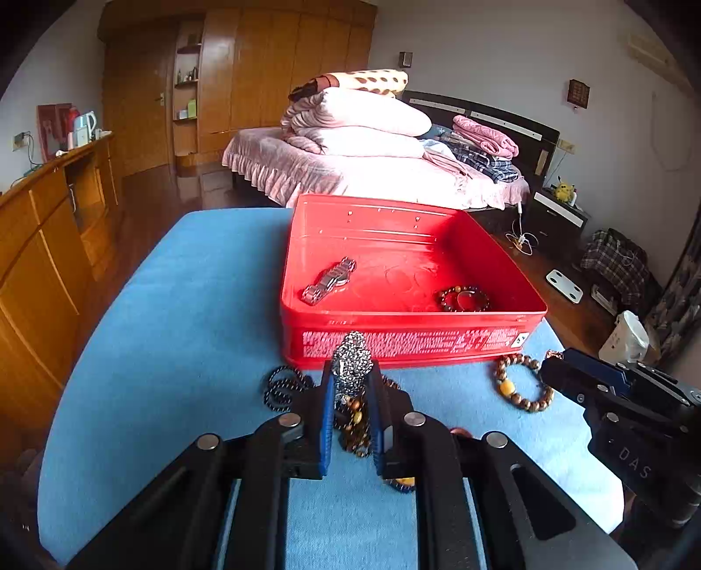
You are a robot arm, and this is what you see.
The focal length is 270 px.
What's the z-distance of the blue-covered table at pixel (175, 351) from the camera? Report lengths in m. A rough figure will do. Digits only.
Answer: 0.21
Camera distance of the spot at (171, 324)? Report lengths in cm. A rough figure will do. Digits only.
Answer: 23
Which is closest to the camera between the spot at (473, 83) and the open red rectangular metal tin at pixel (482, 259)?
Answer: open red rectangular metal tin at pixel (482, 259)
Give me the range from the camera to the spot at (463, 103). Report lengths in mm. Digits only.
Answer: 2031
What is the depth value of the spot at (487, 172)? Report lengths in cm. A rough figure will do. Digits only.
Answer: 144
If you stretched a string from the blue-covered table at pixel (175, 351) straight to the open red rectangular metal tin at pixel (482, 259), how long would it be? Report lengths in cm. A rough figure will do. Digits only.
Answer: 37
